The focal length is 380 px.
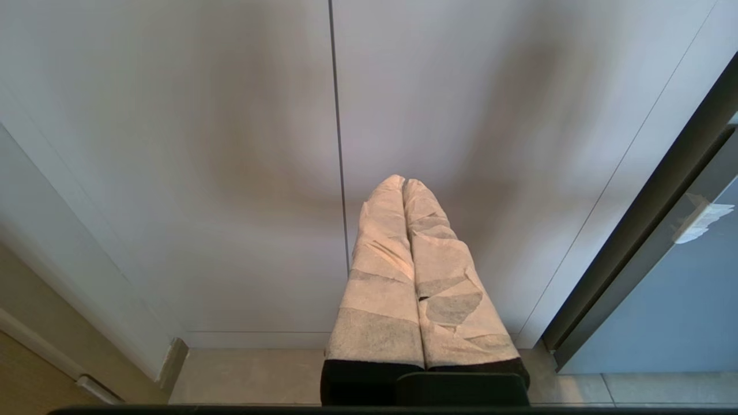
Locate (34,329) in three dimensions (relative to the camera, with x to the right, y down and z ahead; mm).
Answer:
(-486, 178, 566)

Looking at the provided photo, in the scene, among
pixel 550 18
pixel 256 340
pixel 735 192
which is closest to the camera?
pixel 550 18

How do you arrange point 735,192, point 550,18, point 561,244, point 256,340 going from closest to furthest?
point 550,18, point 735,192, point 561,244, point 256,340

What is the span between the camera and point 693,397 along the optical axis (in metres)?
0.99

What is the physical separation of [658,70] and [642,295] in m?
0.46

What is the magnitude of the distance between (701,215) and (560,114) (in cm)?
28.1

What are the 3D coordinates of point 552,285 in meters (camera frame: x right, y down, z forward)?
(0.428, 0.172, 0.853)

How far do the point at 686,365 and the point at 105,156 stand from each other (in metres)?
1.40

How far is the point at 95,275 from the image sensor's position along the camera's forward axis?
2.279ft

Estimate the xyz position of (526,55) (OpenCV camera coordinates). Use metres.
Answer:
(0.206, -0.196, 0.478)

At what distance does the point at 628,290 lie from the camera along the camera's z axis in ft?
2.40

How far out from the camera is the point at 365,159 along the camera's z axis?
1.938ft

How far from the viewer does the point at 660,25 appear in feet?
1.49

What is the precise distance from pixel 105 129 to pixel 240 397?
0.73 meters

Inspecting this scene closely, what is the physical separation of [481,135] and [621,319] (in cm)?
56.7

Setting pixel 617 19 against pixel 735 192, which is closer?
pixel 617 19

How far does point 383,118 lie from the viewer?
0.54m

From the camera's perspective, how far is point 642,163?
60.6cm

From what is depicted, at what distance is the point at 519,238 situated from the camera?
734 millimetres

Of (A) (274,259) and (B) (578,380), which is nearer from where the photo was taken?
(A) (274,259)

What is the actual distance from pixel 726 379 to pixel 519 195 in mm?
946

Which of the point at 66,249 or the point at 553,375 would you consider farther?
the point at 553,375

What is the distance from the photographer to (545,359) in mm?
1059
